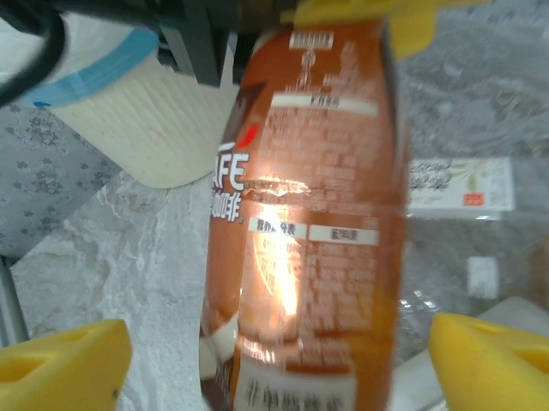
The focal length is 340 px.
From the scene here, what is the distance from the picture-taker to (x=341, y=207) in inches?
3.23

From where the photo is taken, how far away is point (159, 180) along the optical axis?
0.461 m

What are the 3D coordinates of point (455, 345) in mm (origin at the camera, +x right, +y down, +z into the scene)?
(44, 34, 81)

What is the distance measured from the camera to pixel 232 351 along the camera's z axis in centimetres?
8.8

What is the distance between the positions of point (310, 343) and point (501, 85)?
16.84 inches

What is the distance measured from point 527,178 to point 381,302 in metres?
0.312

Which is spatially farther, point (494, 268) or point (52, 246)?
point (52, 246)

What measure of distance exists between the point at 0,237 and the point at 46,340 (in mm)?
608

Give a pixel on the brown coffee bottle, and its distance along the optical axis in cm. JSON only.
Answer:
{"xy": [308, 223], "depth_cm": 8.3}

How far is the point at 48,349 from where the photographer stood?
0.237ft

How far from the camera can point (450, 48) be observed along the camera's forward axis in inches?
17.45

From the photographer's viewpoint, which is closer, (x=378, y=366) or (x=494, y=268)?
(x=378, y=366)

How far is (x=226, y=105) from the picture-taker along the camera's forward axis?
0.427 metres

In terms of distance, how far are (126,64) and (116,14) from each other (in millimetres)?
245

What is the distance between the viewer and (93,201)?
1.726 ft

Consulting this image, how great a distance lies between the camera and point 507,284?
266 mm

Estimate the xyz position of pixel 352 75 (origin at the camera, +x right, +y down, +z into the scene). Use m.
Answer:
(0.020, -0.034, 0.086)

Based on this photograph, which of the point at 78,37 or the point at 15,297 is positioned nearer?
the point at 78,37
